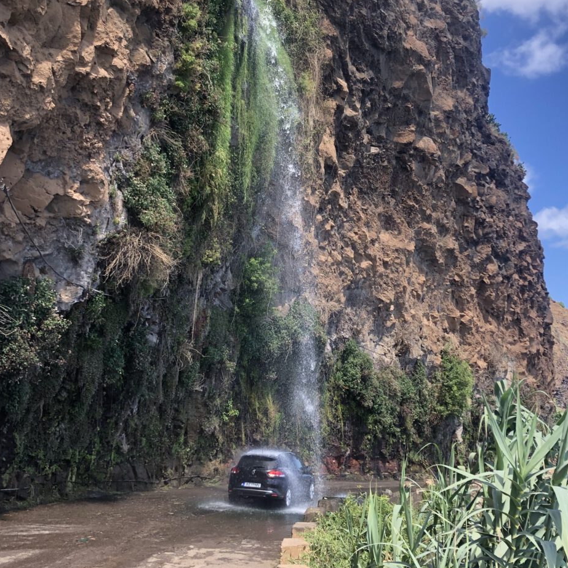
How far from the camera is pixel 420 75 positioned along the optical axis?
2775 centimetres

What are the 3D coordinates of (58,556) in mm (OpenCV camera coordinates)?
(-3052, 3697, 7577)

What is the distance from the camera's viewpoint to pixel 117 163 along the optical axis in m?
11.7

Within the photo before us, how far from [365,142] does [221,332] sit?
12982 mm

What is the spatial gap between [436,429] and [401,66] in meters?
17.9

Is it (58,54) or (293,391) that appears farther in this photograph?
(293,391)

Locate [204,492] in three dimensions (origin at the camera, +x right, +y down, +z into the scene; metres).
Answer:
(-2.19, 5.69, 15.24)

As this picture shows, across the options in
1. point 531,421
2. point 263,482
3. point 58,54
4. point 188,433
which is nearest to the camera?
point 531,421

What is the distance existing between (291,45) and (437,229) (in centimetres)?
1382

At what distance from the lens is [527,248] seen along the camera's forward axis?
40796 mm

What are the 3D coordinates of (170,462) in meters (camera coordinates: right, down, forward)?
(-3.23, 5.09, 15.92)

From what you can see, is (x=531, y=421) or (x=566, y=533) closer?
(x=566, y=533)

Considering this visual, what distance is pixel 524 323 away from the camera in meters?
38.7

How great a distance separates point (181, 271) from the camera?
14662 millimetres

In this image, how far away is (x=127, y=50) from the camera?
11.6 m

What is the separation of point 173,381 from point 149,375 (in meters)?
1.20

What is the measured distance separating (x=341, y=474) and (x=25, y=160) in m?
17.5

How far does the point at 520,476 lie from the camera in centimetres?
340

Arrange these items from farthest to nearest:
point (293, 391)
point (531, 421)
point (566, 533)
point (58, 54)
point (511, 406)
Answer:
point (293, 391), point (58, 54), point (511, 406), point (531, 421), point (566, 533)

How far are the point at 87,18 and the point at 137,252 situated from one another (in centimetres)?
444

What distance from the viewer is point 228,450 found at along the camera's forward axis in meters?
18.1

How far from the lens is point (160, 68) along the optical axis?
41.6ft

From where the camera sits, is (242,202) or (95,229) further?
(242,202)
